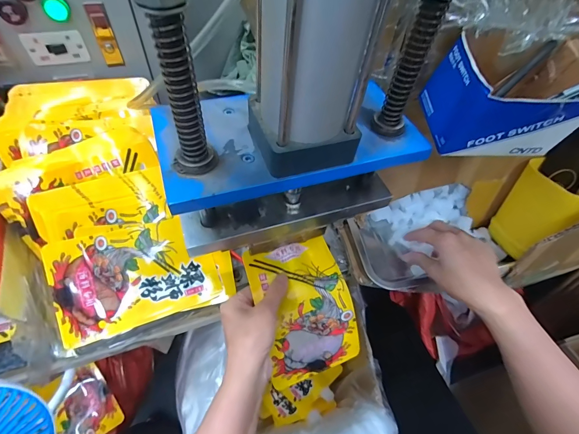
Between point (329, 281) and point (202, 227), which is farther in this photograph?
point (329, 281)

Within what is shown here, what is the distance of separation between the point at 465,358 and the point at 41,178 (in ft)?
3.57

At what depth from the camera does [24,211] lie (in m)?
0.34

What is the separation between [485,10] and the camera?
0.27 meters

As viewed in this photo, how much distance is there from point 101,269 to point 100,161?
0.14 m

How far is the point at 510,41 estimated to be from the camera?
0.29 m

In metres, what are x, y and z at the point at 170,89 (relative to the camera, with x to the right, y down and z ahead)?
(-0.075, -0.080, 0.194)

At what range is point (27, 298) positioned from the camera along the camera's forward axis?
1.159 ft

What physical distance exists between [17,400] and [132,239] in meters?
0.19

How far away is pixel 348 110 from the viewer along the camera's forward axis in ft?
0.73

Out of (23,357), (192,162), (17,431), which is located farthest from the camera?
(23,357)

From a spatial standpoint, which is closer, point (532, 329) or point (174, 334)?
point (532, 329)

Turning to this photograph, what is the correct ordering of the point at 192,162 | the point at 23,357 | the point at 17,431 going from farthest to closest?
the point at 23,357, the point at 17,431, the point at 192,162

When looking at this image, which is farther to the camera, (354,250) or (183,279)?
(354,250)

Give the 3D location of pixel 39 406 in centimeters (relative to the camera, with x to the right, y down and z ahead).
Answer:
(-25.9, 19.6, 31.9)

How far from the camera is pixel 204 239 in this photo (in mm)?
306

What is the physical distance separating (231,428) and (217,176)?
212mm

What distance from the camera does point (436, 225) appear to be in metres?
0.43

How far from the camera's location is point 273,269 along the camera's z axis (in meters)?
0.39

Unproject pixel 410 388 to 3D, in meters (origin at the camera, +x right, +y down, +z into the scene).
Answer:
(0.200, 0.285, 0.511)

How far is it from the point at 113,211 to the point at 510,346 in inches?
18.69

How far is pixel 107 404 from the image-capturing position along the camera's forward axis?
503mm

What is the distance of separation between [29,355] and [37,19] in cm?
42.8
